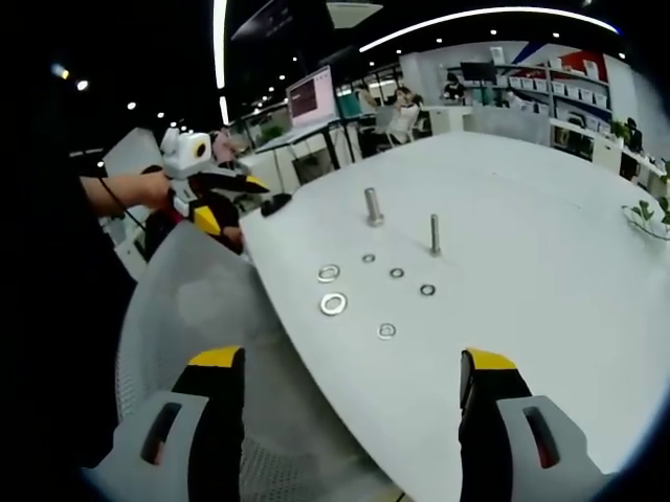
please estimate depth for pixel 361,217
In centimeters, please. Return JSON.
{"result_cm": 43.2}
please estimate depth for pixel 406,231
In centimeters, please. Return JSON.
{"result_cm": 35.3}
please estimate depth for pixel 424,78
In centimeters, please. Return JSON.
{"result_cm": 276.6}
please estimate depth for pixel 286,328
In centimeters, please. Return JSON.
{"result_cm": 26.1}
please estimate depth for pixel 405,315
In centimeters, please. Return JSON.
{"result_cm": 23.0}
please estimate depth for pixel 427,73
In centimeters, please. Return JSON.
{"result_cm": 269.9}
